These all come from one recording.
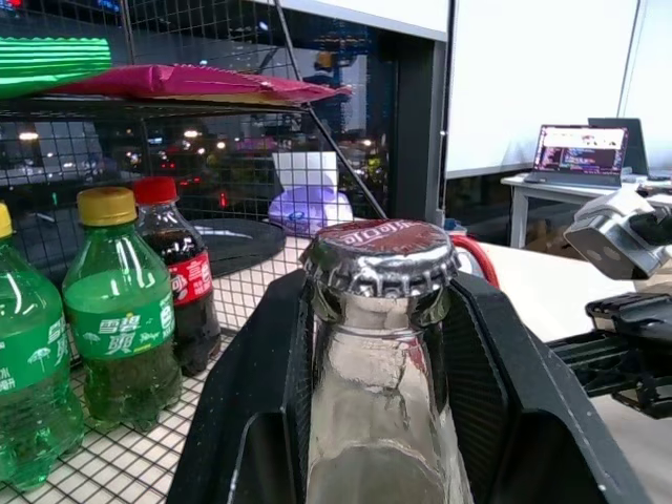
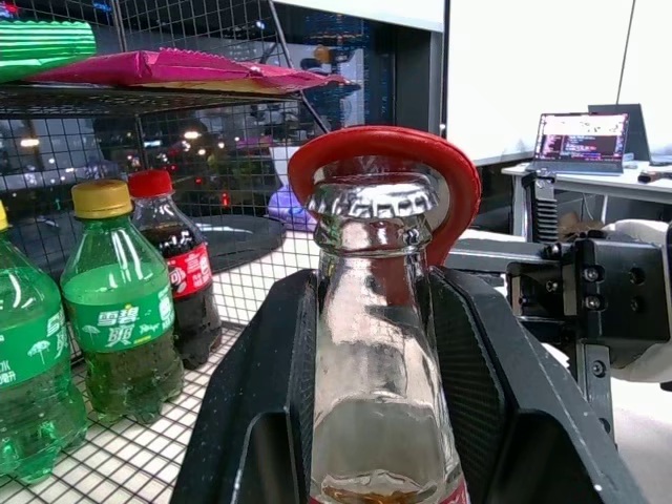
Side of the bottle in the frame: left.
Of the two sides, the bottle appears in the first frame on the left.
